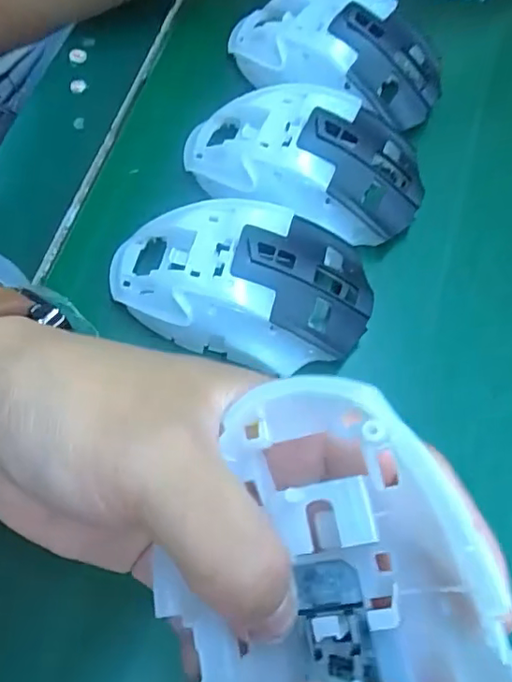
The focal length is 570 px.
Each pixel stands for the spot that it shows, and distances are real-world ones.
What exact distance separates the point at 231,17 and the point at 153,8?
1.78 inches

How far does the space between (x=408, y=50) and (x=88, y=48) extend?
0.18m

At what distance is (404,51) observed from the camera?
0.31 meters

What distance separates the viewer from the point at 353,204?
0.905 ft

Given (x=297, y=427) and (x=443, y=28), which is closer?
(x=297, y=427)

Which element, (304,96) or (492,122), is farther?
(492,122)

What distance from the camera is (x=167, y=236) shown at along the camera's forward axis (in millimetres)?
259

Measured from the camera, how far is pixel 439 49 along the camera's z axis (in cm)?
32.8

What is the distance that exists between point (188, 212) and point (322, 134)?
71mm

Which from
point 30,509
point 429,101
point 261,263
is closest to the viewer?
point 30,509

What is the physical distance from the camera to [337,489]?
133 millimetres

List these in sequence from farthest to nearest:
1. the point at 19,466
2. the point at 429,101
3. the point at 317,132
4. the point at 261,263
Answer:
the point at 429,101 > the point at 317,132 > the point at 261,263 > the point at 19,466

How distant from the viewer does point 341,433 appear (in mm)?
136

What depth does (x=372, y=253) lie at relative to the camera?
28.8cm

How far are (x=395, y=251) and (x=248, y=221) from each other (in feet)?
0.27

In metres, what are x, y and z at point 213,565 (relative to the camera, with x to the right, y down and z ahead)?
(-0.008, 0.044, 0.109)

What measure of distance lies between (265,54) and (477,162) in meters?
0.12

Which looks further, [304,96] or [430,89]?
[430,89]

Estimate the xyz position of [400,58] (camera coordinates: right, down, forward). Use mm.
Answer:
(71, -142, 308)

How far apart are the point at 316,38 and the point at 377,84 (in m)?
0.04

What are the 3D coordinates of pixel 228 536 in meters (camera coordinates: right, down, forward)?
(-0.006, 0.038, 0.109)

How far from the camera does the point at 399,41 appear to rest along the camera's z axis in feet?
1.02

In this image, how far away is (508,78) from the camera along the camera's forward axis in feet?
1.11
